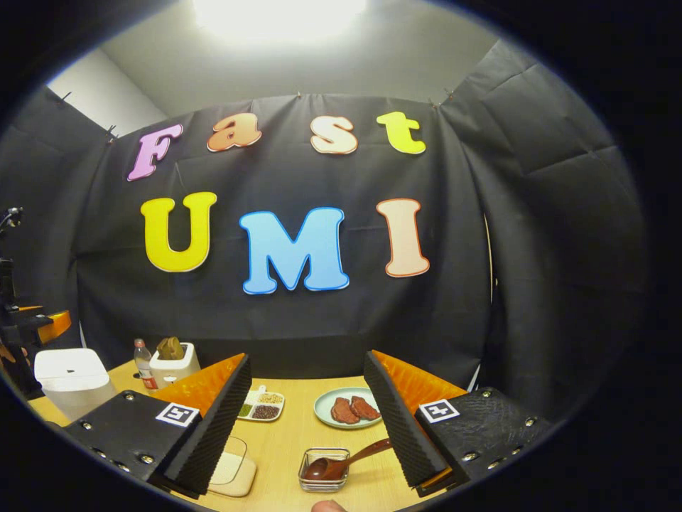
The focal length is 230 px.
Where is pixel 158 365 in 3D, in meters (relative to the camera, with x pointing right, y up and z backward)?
(-0.468, -0.336, -0.388)

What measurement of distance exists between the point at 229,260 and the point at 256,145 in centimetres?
54.1

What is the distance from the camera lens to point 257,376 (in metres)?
0.68

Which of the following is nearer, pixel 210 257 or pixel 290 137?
pixel 210 257

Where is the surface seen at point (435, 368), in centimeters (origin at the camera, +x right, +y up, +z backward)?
(39.0, -48.9, -74.2)

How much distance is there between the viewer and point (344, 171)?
2.716 feet

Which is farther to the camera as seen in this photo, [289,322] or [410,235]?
[410,235]

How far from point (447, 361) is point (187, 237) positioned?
1132 millimetres

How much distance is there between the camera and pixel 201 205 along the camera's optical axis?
706 mm

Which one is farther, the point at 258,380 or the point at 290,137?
the point at 290,137

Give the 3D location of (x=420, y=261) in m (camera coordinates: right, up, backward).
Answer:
(0.293, -0.021, -0.799)

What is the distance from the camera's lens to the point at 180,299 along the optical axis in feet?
2.20

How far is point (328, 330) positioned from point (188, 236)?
0.64m

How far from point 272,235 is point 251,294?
24.1cm

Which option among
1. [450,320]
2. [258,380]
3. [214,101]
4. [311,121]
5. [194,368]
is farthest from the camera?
[214,101]

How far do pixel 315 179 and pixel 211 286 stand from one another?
58.5 centimetres

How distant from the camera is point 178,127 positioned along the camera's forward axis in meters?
0.75

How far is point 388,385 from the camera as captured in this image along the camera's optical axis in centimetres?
9.9

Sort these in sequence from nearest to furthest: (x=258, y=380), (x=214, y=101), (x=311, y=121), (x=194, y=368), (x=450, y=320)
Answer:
1. (x=194, y=368)
2. (x=258, y=380)
3. (x=450, y=320)
4. (x=311, y=121)
5. (x=214, y=101)

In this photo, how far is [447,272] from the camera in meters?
0.79

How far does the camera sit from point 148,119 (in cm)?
153.7

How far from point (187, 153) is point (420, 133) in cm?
106.7

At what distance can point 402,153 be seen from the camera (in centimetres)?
86.3
